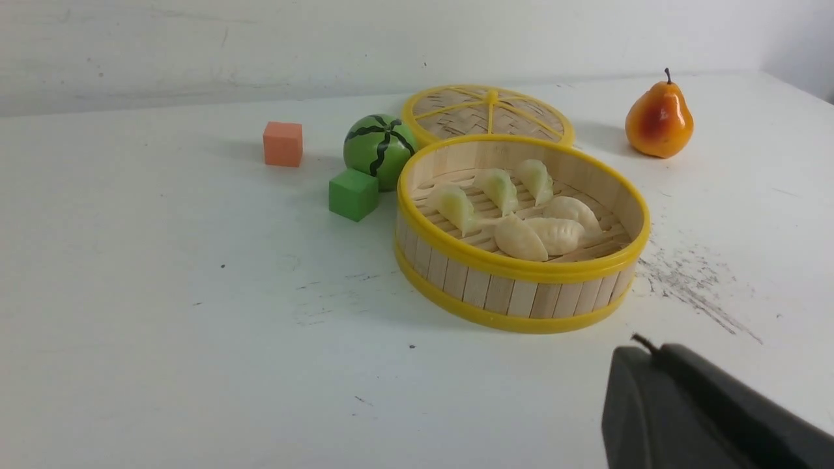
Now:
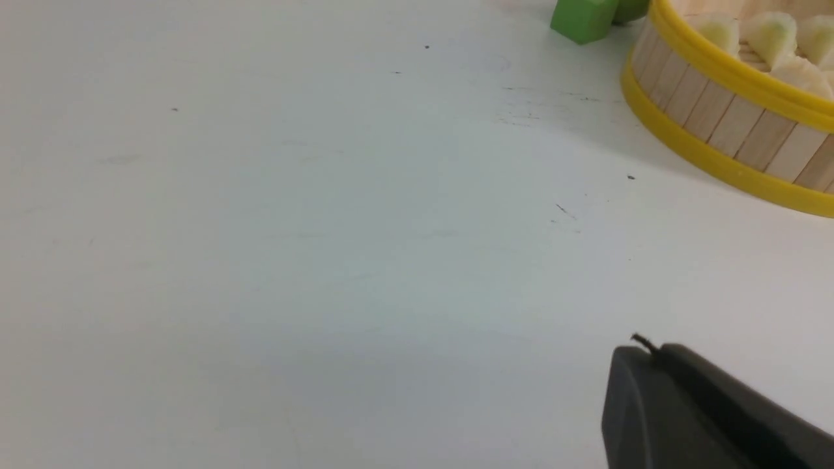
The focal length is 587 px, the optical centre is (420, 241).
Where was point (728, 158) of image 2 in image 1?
[480, 309]
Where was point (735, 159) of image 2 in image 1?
[484, 309]
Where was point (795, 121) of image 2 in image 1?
[513, 279]
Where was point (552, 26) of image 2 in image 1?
[331, 209]
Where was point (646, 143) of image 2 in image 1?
[420, 307]
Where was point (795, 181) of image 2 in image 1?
[529, 316]
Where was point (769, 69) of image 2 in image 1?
[500, 216]
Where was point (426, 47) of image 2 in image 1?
[224, 264]
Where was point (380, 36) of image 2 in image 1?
[180, 265]
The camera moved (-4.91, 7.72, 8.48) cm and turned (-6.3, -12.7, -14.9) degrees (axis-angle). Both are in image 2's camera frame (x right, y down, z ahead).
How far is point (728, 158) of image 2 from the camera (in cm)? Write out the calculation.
Match in image 1: (480, 309)
Lens distortion: small
Without the rotation = (480, 309) rotated by (6.3, 12.7, 14.9) degrees = (602, 277)
Disparity in x = 602 − 728 = -126 px
Pixels from centre = 602 − 420 = 182 px
Depth = (focal length × move right − pixels from centre × move ahead) / disparity = (587 × (-4.91) − 182 × 8.48) / (-126) = (-2882.17 − 1543.36) / (-126) = -4425.53 / (-126) = 35.1 cm
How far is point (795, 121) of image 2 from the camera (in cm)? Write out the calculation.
Match in image 1: (513, 279)
Lens distortion: small
Without the rotation = (513, 279) rotated by (6.3, 12.7, 14.9) degrees = (646, 257)
Disparity in x = 646 − 795 = -149 px
Pixels from centre = 646 − 420 = 226 px
Depth = (focal length × move right − pixels from centre × move ahead) / disparity = (587 × (-4.91) − 226 × 8.48) / (-149) = (-2882.17 − 1916.48) / (-149) = -4798.65 / (-149) = 32.2 cm
